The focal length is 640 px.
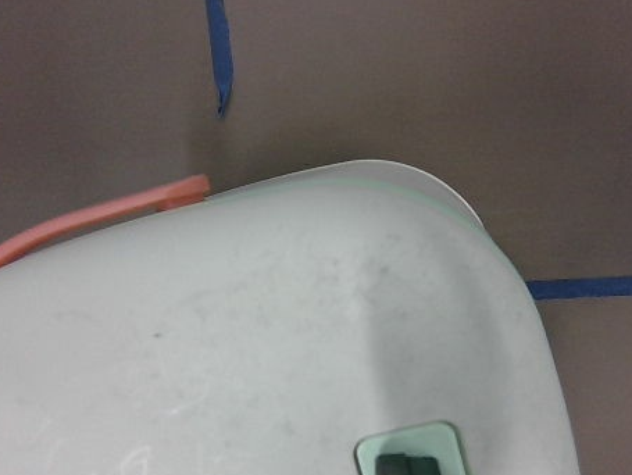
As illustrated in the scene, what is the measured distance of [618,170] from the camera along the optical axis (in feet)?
0.986

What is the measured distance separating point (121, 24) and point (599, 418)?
12.50 inches

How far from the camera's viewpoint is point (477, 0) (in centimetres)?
29.8

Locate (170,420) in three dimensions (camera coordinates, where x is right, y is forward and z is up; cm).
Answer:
(-3.5, 15.7, -4.4)

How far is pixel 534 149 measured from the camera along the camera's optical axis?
306 mm

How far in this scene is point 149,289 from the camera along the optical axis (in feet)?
0.514

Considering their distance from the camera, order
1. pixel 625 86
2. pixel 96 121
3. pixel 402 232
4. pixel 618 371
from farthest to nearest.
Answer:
pixel 96 121 > pixel 618 371 > pixel 625 86 > pixel 402 232

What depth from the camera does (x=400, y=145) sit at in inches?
12.48

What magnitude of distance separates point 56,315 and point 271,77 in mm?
192

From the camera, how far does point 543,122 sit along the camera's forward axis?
0.303 meters

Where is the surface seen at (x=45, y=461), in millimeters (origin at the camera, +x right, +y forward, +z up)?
(-68, 166, -57)

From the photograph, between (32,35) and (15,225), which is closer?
(32,35)

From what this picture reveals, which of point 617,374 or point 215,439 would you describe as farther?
point 617,374

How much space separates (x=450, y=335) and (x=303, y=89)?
0.661 ft

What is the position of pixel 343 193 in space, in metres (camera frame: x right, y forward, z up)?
(0.007, 0.157, 0.011)

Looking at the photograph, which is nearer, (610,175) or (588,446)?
(610,175)

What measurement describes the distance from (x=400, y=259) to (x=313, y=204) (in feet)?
0.083

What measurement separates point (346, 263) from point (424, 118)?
0.601ft

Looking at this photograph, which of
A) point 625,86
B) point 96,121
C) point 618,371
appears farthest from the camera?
point 96,121

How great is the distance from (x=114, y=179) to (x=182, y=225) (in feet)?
0.655

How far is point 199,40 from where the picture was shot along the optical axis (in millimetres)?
325

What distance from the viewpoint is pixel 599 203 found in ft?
1.001

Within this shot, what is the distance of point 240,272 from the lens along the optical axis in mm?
152
